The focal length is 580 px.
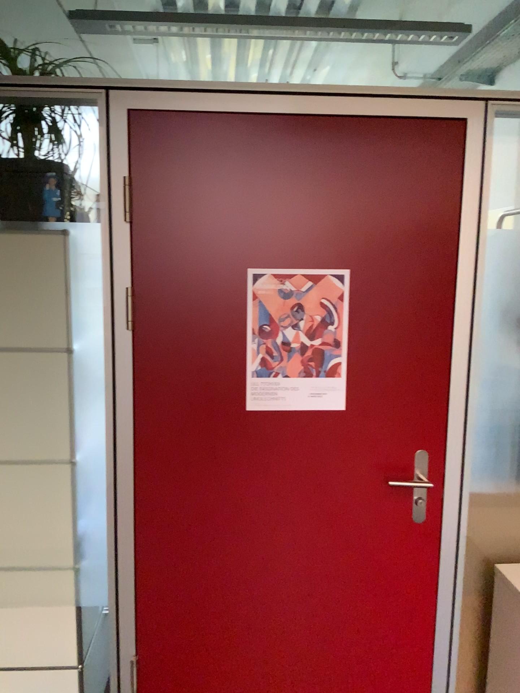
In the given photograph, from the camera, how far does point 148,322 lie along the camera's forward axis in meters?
1.65

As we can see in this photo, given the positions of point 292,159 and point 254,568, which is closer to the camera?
point 292,159

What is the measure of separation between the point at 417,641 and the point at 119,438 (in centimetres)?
115

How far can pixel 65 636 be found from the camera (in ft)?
6.18

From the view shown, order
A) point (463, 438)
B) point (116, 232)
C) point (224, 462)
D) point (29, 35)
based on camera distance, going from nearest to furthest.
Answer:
point (116, 232)
point (224, 462)
point (463, 438)
point (29, 35)

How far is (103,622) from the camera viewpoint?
187 cm

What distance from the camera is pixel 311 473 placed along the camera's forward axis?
5.72 feet

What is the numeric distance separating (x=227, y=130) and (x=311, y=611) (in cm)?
147

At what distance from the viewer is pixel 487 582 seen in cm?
192

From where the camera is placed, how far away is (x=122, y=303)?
64.4 inches

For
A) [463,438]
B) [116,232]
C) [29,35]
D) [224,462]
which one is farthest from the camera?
[29,35]

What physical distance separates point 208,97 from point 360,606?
158 cm

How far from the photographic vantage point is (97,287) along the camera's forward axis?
5.39 ft

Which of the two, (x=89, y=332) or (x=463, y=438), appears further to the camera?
(x=463, y=438)

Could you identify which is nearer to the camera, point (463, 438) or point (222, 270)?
point (222, 270)

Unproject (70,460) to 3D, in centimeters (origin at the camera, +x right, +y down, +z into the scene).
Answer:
(-59, 38, 179)

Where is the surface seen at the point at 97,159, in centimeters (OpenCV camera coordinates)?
(-45, -50, 160)

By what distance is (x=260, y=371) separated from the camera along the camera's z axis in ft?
5.54

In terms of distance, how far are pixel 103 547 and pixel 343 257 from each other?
1.17 metres

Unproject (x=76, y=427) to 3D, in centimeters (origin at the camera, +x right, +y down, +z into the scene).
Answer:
(-56, 27, 178)

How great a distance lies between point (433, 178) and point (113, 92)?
93cm

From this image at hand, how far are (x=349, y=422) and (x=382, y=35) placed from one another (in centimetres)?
184

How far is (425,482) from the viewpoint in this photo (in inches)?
69.9
